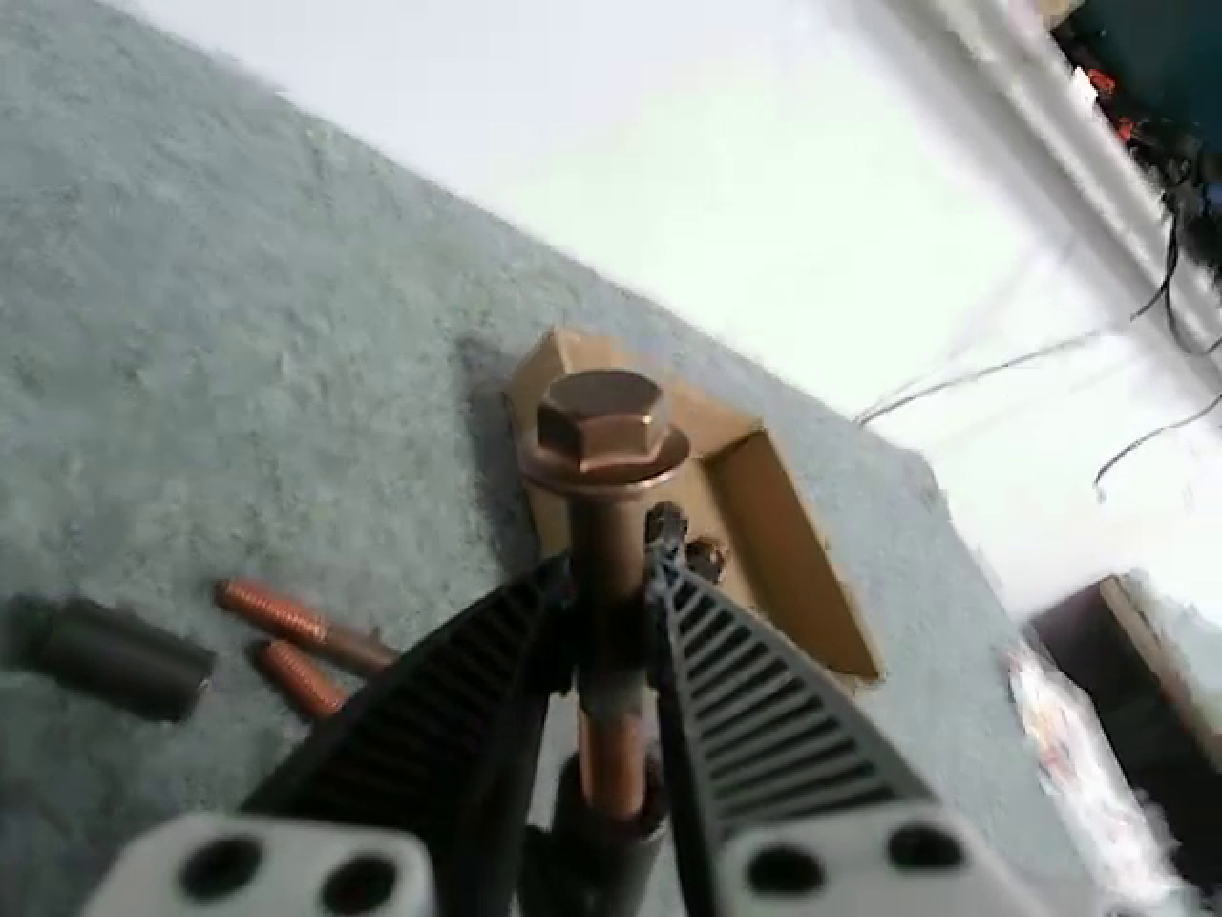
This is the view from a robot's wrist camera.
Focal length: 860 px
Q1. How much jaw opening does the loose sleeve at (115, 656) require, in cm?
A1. About 1.9 centimetres

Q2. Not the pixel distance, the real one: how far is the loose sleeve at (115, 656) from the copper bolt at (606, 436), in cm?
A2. About 14.3 centimetres

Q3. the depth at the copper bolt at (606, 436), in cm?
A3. About 10.6 centimetres

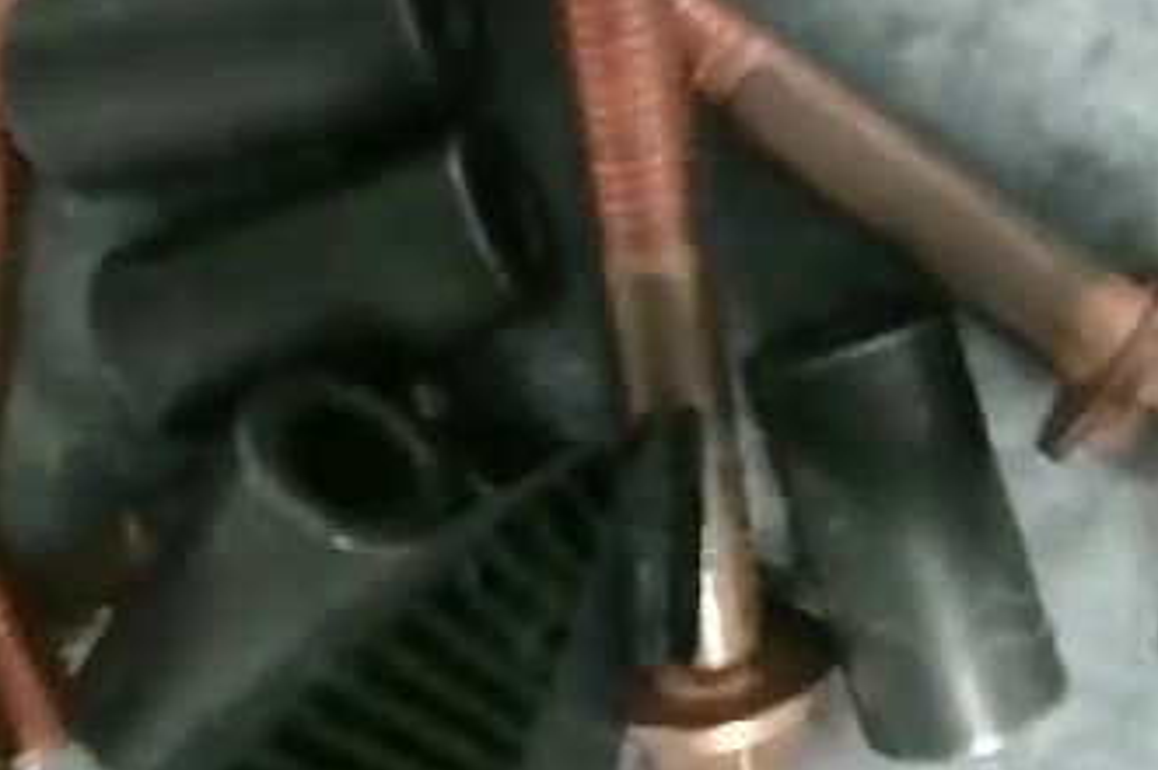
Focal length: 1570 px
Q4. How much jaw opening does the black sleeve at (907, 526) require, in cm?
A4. About 1.9 centimetres

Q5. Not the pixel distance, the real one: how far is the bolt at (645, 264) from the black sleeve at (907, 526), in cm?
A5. About 2.9 centimetres

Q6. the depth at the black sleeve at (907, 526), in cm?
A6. About 12.4 centimetres

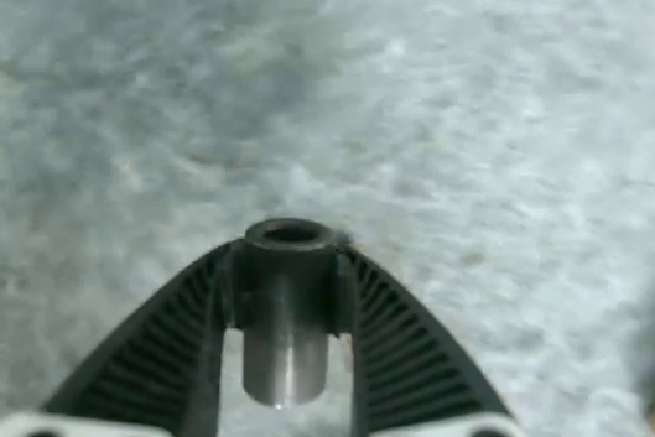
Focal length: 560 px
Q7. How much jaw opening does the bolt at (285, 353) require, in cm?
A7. About 2.0 centimetres

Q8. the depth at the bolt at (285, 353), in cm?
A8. About 11.6 centimetres

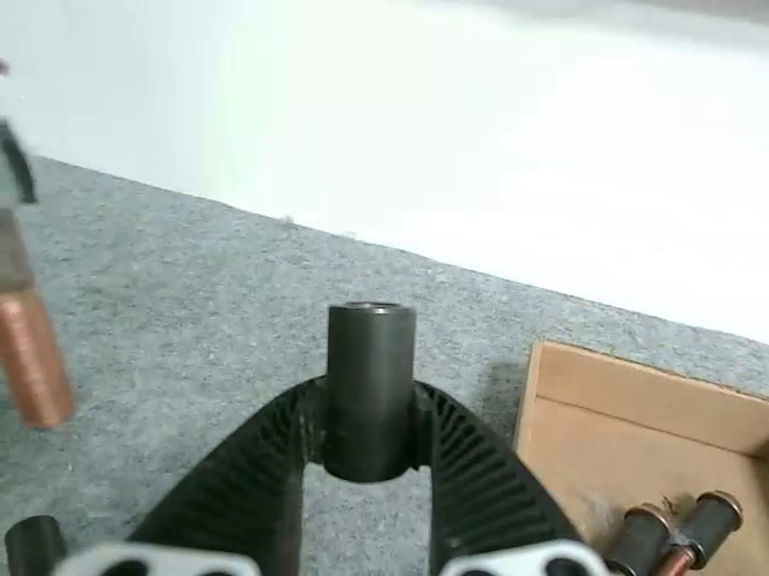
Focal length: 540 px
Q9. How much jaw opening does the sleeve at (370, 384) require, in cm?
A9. About 2.0 centimetres

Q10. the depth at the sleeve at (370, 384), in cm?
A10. About 11.5 centimetres

